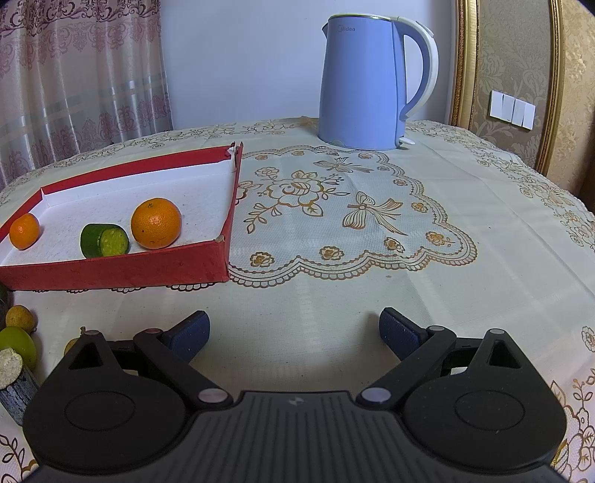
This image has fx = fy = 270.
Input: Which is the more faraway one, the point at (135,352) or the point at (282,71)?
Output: The point at (282,71) is the farther one.
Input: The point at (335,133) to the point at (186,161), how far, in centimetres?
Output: ~23.8 cm
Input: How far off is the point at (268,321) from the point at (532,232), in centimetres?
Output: approx 29.4 cm
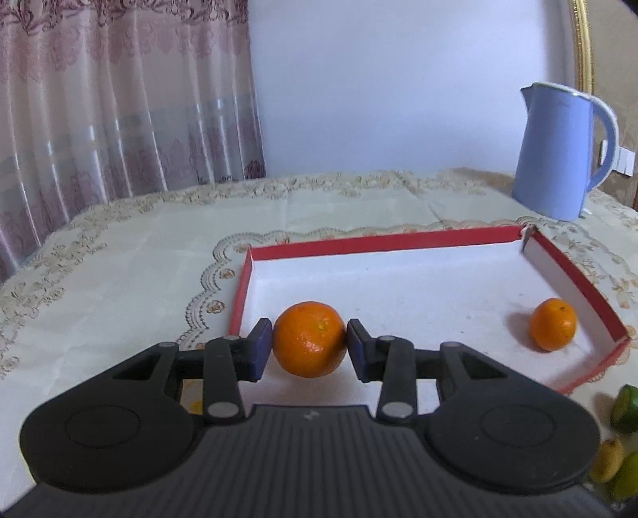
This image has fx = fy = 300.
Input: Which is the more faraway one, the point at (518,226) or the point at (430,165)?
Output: The point at (430,165) is the farther one.
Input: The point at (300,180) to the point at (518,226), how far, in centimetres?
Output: ~37.1 cm
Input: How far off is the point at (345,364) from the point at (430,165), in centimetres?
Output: approx 100.6 cm
